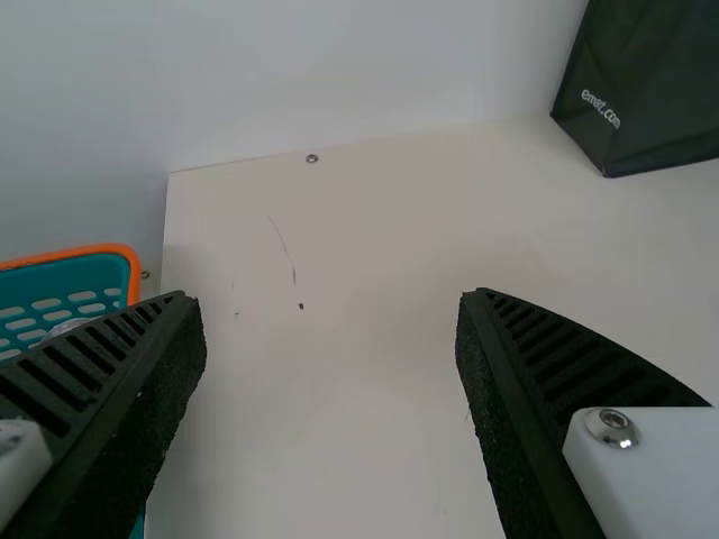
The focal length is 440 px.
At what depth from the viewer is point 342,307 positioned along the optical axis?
1.295ft

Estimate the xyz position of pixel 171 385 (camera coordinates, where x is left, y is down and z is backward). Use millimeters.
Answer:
(43, 28, -99)

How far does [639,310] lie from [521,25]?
321 millimetres

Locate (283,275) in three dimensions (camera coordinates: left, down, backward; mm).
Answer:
(72, 12, -419)

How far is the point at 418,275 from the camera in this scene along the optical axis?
1.356 ft

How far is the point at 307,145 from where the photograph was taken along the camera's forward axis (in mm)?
533

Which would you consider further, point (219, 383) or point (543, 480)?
point (219, 383)

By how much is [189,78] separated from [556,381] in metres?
0.47

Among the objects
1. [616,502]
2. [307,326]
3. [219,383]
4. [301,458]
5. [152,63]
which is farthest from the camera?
[152,63]

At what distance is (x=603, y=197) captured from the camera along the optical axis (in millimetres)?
470

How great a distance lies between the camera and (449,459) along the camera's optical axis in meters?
0.31

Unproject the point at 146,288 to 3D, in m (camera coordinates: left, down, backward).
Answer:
(0.242, 0.028, -0.496)

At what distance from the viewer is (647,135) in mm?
458

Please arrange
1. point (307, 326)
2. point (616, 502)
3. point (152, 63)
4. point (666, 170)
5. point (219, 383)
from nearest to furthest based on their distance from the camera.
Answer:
point (616, 502) < point (219, 383) < point (307, 326) < point (152, 63) < point (666, 170)

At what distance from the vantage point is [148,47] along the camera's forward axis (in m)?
0.41

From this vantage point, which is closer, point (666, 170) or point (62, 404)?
point (62, 404)

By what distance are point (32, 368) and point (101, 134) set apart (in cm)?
46.8

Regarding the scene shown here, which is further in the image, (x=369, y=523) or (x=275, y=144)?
(x=275, y=144)

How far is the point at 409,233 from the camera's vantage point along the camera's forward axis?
17.60 inches

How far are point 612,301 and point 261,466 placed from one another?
326mm

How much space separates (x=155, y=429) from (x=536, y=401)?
0.250 ft

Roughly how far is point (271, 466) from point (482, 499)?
0.15 metres

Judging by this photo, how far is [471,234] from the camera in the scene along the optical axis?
1.455 feet
